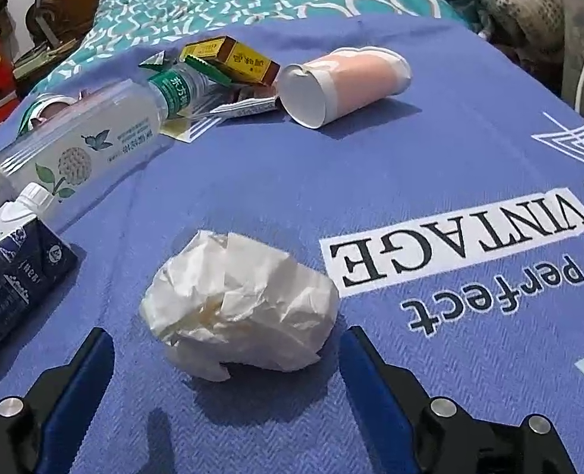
Give me the range from the camera to the spot at pixel <380, 365>. (Unit: inches) A rough figure will do. 4
Give the depth of the spot at pixel <495, 302> relative to the camera. (Unit: inches) A rough figure will do. 6
Out of the spot at pixel <17, 57> and the spot at pixel <248, 217>, which one is the farther away? spot at pixel <17, 57>
